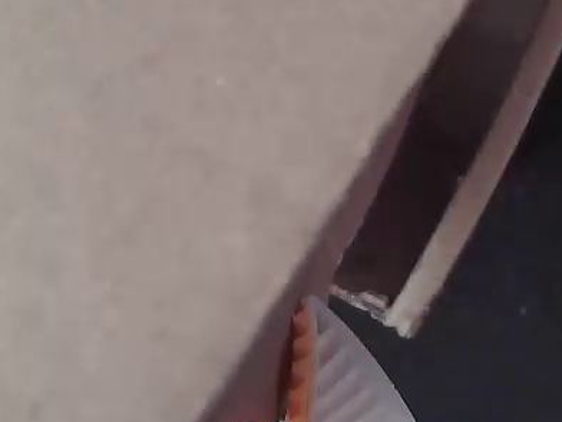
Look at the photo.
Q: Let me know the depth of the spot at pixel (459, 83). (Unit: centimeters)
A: Roughly 21.6 centimeters from the viewpoint.
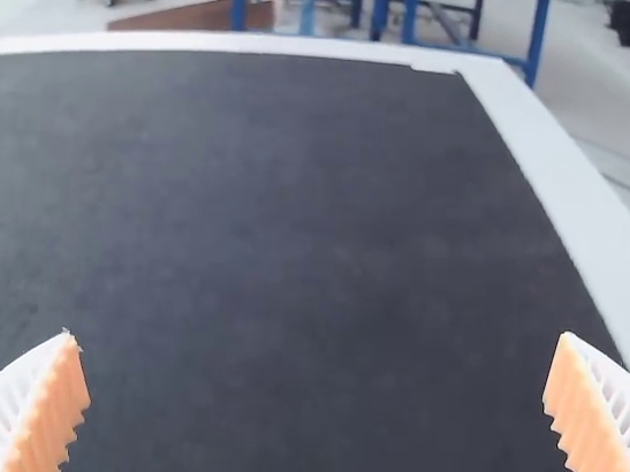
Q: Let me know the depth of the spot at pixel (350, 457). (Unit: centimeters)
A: Roughly 31.3 centimeters from the viewpoint.
